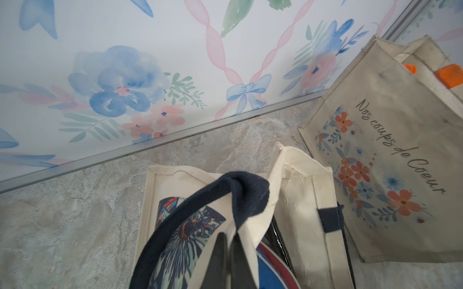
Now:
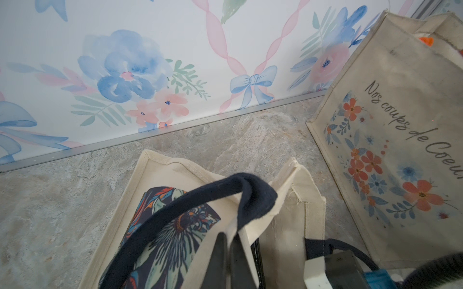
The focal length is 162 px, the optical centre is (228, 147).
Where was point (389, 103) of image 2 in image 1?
[377, 121]
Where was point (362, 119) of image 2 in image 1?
[352, 132]
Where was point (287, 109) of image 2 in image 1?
[280, 115]
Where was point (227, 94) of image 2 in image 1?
[223, 102]
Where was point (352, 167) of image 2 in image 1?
[342, 173]
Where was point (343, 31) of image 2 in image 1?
[332, 42]
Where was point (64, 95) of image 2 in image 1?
[52, 114]
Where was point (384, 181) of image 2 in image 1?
[371, 189]
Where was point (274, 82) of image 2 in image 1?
[268, 89]
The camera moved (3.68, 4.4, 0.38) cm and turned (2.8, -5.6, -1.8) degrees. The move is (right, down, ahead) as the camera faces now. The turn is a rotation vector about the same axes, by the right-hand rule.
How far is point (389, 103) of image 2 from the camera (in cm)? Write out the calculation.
Same point in image 1: (377, 121)
Lens distortion: small
Corrected for the turn = (377, 121) rotated by (-2.8, 5.6, 1.8) degrees = (409, 132)
Disparity in y = 132 − 103 = 29 px
Pixels from centre = 132 − 147 = -15 px
Depth = (focal length × move down − pixels from centre × move ahead) / disparity = (162 × 4.4 − (-15) × 0.38) / 29 = (712.8 − (-5.7)) / 29 = 718.5 / 29 = 24.8 cm
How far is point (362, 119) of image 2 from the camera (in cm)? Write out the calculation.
Same point in image 1: (352, 132)
Lens distortion: small
Corrected for the turn = (352, 132) rotated by (-2.8, 5.6, 1.8) degrees = (379, 143)
Disparity in y = 143 − 119 = 24 px
Pixels from centre = 143 − 147 = -4 px
Depth = (focal length × move down − pixels from centre × move ahead) / disparity = (162 × 4.4 − (-4) × 0.38) / 24 = (712.8 − (-1.52)) / 24 = 714.32 / 24 = 29.8 cm
